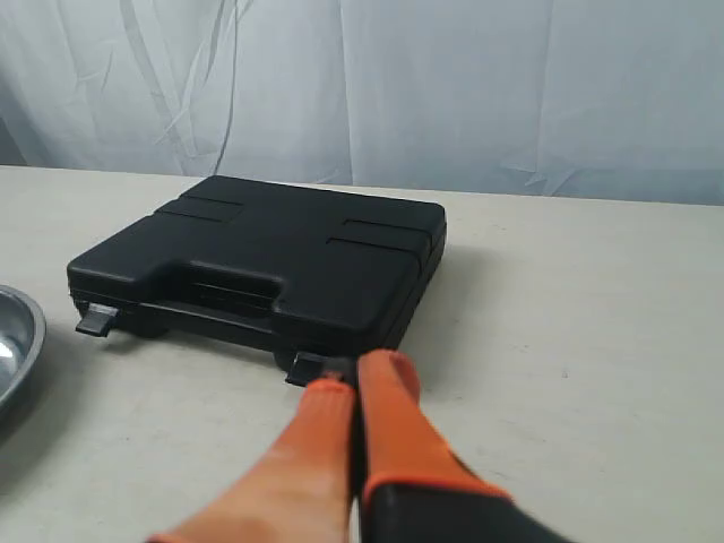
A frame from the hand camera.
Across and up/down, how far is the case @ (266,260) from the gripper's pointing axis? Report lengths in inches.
It's 2.8 in to the left and 3.7 in down.
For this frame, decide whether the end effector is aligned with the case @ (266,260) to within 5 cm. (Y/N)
N
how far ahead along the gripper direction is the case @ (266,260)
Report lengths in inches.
The case @ (266,260) is 12.6 in ahead.
